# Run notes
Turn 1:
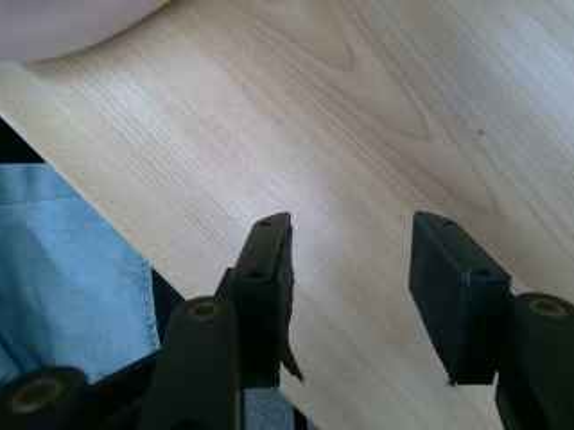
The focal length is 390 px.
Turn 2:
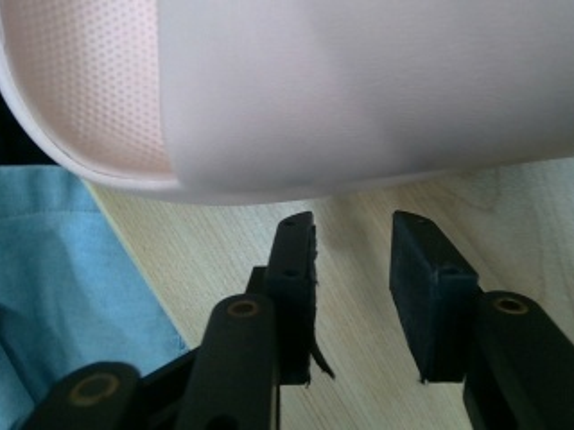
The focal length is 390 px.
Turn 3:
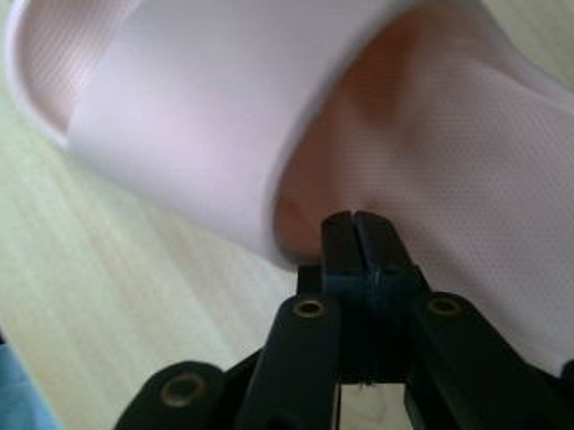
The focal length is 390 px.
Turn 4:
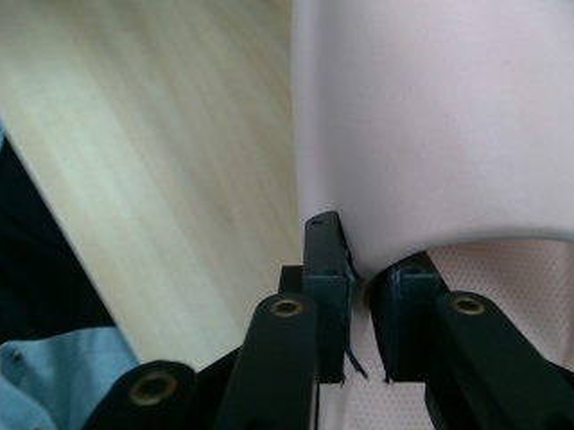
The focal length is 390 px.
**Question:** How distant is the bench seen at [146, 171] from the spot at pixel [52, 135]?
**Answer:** roughly 82 mm

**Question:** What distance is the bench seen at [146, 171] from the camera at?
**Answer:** roughly 342 mm

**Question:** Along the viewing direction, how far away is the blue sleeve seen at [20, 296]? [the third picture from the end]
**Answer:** roughly 218 mm

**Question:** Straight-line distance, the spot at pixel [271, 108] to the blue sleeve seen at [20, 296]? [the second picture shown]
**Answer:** roughly 214 mm

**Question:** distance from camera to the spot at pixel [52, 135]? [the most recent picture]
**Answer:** roughly 343 mm

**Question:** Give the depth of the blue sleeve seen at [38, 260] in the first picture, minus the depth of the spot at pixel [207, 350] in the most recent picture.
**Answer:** -67 mm

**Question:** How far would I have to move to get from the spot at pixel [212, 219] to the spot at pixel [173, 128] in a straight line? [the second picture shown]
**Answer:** roughly 61 mm

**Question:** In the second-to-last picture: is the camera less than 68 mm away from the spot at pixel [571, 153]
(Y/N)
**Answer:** N

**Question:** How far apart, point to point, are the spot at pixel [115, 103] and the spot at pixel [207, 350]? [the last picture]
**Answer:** roughly 224 mm

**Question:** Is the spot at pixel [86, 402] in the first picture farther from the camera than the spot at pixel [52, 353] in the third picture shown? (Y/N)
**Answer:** N

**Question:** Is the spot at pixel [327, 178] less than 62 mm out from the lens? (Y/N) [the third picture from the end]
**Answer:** N

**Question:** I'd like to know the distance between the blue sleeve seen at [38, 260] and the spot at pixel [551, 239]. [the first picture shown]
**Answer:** roughly 286 mm

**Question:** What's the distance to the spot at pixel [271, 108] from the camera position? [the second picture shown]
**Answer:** roughly 67 mm

